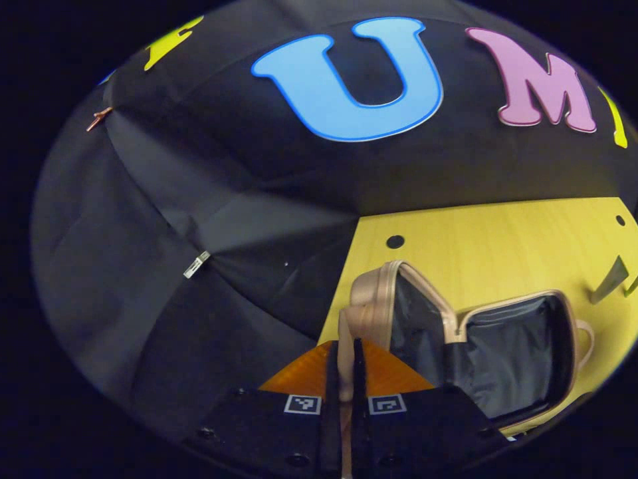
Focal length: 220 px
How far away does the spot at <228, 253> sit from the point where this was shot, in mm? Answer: About 686 mm.
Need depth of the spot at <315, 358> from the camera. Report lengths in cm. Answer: About 11.7 cm.
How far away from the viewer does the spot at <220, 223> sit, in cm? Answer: About 65.4 cm.
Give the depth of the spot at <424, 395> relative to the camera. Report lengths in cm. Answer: About 6.3 cm.
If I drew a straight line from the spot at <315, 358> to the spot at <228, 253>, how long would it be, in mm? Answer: About 647 mm.
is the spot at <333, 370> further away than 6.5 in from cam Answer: Nope.
